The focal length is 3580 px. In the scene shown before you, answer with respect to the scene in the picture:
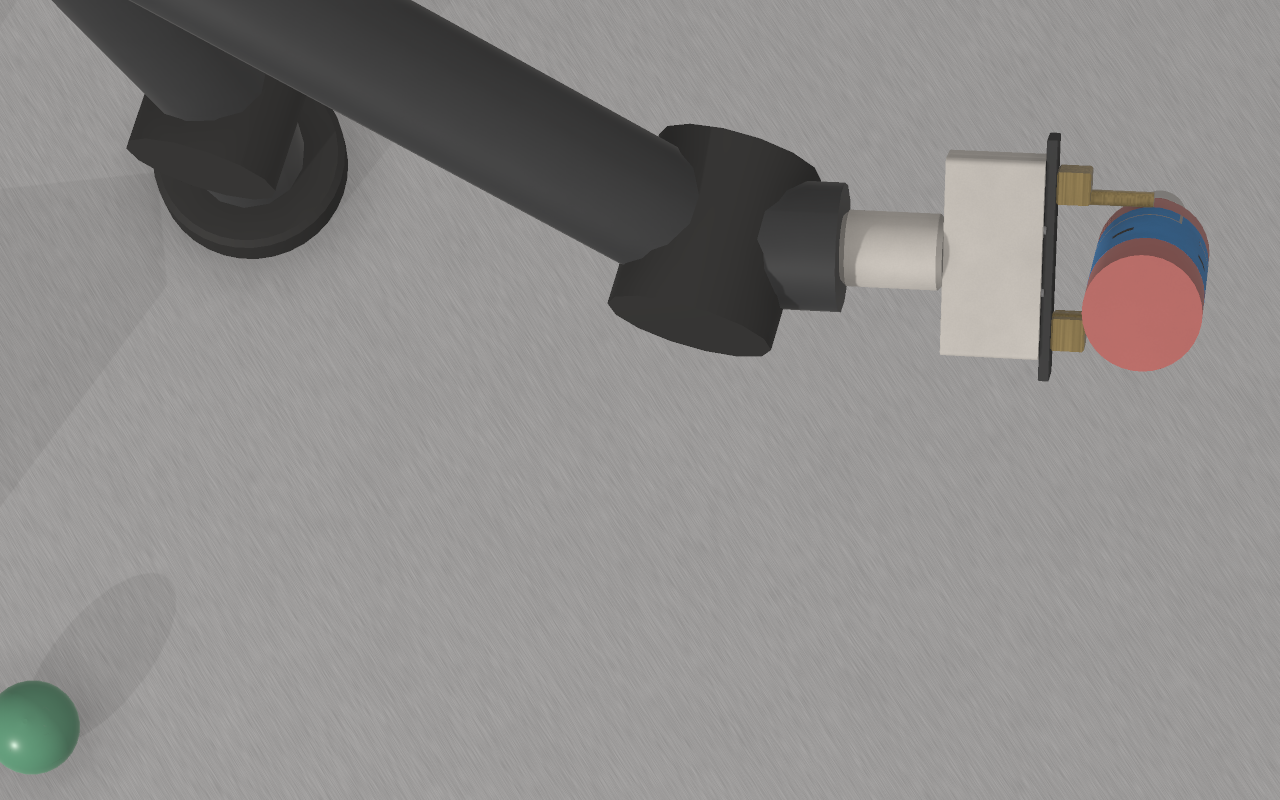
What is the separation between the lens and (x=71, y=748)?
215.7 centimetres

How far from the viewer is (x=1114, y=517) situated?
222.5cm

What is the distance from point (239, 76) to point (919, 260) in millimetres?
417

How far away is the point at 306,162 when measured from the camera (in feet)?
7.333

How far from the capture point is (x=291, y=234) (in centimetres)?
222.8

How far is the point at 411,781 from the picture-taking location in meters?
2.187

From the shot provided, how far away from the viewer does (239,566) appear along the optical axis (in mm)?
2215

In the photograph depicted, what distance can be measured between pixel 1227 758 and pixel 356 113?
71.1 centimetres

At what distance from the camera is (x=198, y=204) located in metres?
2.229

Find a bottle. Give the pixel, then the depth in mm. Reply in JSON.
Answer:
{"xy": [1147, 285], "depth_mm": 1787}

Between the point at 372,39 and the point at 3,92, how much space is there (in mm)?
521

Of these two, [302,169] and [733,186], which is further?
[302,169]

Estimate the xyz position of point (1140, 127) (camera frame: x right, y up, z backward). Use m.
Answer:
(0.319, 0.174, -2.280)

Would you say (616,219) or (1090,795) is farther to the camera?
(1090,795)

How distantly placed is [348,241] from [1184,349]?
2.160 ft

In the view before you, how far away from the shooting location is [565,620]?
7.247ft

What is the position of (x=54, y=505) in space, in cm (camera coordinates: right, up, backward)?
(-36.4, -6.6, -222.3)
